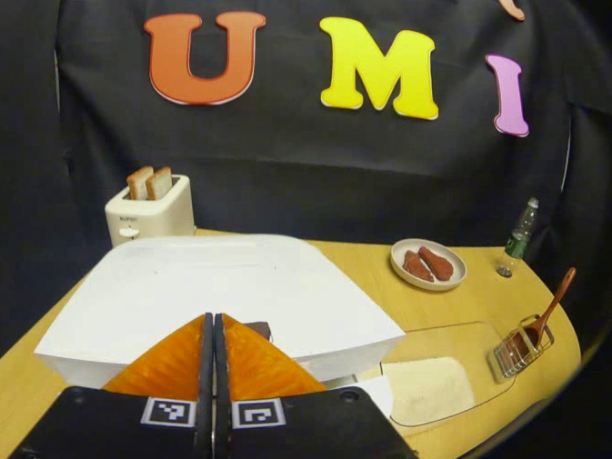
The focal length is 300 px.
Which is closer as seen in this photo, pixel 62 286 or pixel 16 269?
pixel 16 269

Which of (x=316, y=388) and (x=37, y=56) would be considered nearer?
(x=316, y=388)

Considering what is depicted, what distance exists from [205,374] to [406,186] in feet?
2.442

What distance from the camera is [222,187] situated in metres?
0.686

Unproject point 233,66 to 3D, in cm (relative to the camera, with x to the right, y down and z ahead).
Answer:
(-14.4, -42.2, 55.4)

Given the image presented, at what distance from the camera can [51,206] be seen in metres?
0.540

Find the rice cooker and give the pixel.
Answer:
(209,287)

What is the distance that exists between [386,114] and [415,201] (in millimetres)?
273

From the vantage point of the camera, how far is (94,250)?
0.720 metres

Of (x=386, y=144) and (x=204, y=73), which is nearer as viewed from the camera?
(x=204, y=73)

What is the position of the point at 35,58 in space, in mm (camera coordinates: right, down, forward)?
(-605, -460, 335)

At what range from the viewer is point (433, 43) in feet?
1.919

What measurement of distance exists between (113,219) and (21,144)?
1.291 feet

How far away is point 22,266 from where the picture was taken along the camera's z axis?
47.8 centimetres

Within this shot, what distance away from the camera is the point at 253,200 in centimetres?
71.6

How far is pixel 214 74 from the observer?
555mm

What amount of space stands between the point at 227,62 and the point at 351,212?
1.710 ft

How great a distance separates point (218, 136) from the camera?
62.6 centimetres
